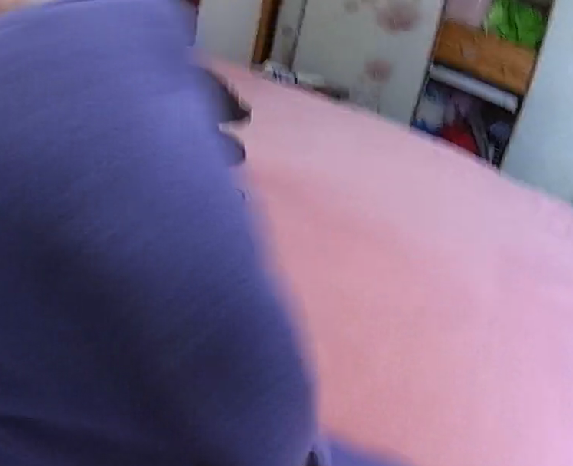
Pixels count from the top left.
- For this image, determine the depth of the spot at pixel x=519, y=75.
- 185.7 cm
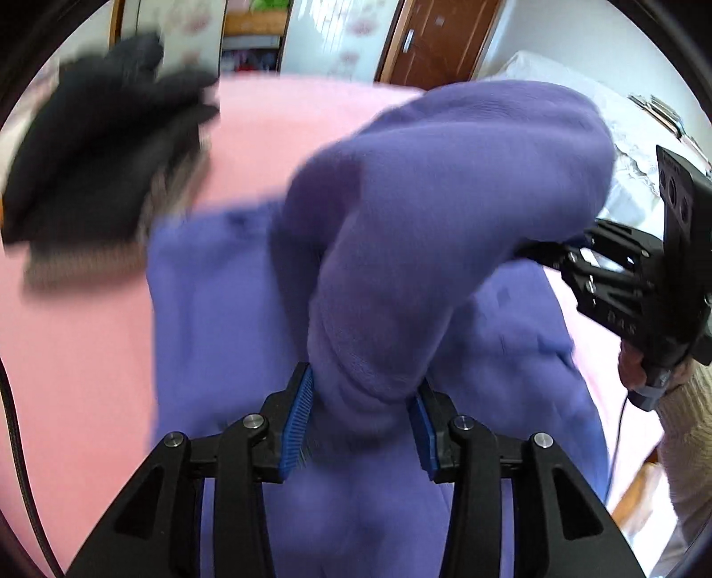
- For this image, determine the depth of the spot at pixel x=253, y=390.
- 15.6 cm
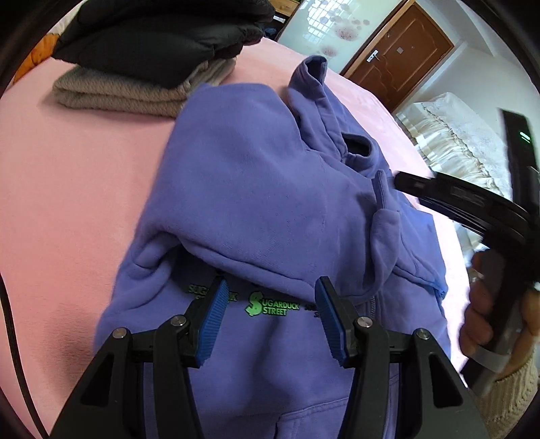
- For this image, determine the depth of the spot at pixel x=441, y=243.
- 41.1 cm
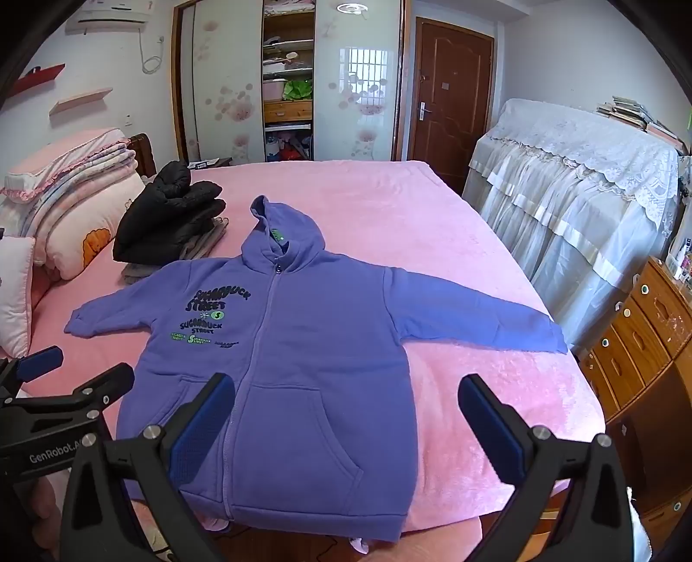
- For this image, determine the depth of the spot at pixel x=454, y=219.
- 86.0 cm
